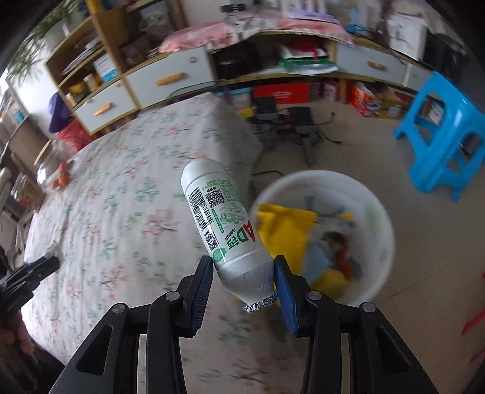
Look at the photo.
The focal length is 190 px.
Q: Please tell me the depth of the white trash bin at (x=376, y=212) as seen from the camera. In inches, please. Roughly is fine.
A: 8 inches
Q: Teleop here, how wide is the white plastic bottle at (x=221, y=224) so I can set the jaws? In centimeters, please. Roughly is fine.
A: 3 centimeters
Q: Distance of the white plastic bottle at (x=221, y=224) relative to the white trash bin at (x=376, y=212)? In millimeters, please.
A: 208 millimeters
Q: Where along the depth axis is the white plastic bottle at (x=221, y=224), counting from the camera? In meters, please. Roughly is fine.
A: 0.11 meters
